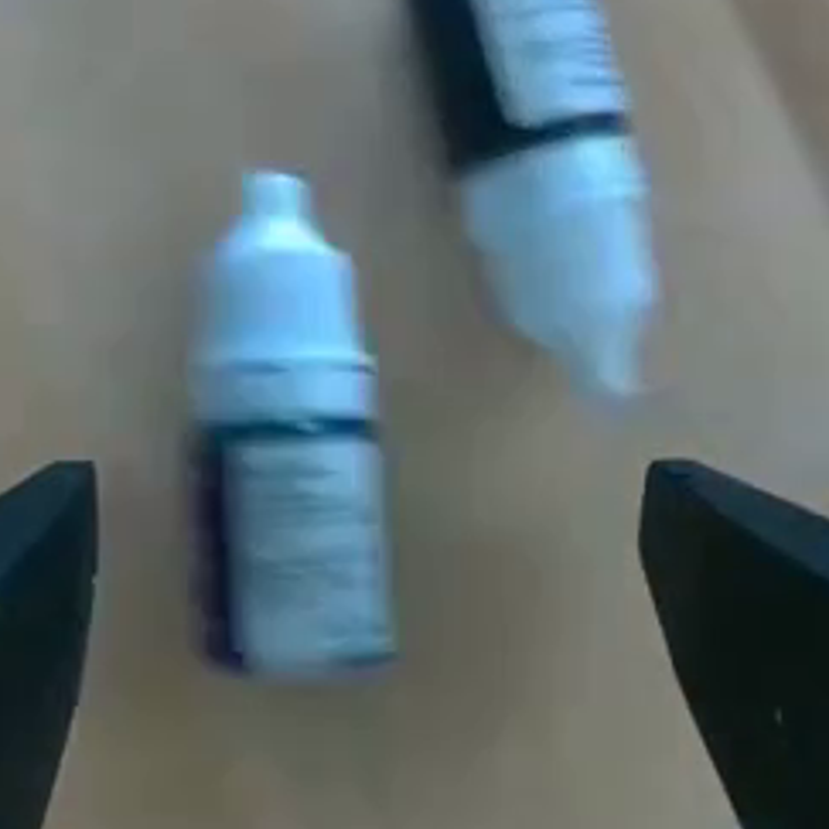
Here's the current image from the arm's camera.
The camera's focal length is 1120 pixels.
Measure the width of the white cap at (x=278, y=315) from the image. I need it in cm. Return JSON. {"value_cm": 1.4}
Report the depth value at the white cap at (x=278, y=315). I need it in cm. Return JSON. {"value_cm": 10.6}
